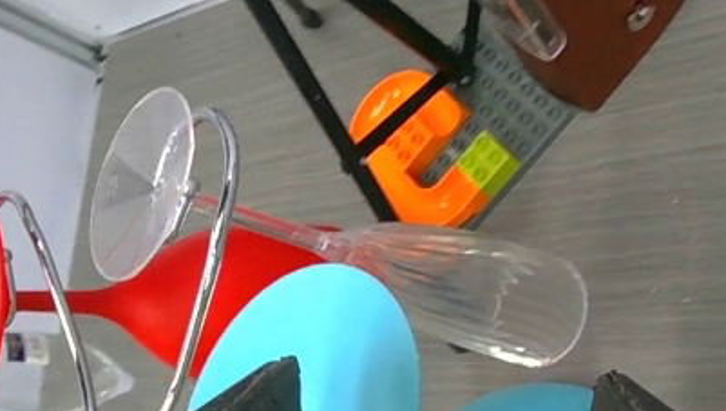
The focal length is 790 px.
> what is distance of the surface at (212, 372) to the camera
About 7.8 inches from the camera.
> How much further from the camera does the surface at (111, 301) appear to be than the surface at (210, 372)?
The surface at (111, 301) is farther by 5.0 inches.
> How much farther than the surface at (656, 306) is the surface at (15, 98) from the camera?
I'd say 20.0 inches.
